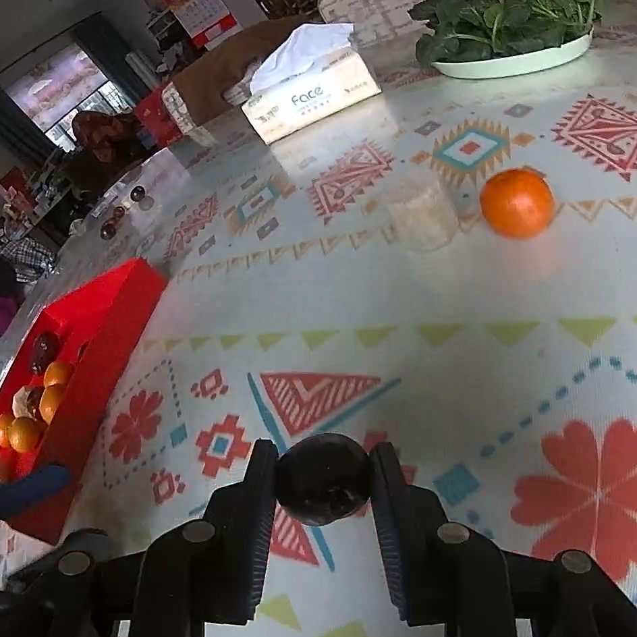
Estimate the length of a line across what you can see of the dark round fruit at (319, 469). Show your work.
Real size ≈ 2.5 cm
Opposite edges: (308, 437), (338, 520)
Size in pixels = √((338 - 308)² + (520 - 437)²) = 88 px
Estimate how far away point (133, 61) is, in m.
4.71
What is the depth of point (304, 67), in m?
0.36
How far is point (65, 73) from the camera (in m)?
4.03
